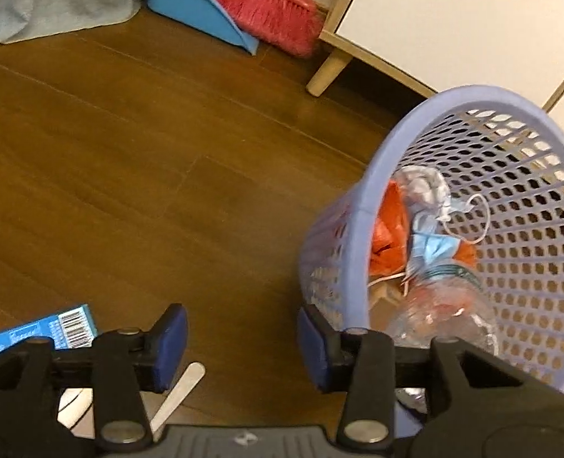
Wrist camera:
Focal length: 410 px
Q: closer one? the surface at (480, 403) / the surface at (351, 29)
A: The surface at (480, 403).
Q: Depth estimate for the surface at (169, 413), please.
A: 11.9 inches.
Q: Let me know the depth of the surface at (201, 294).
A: 15.2 inches.
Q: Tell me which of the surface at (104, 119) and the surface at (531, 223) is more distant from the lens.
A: The surface at (104, 119).
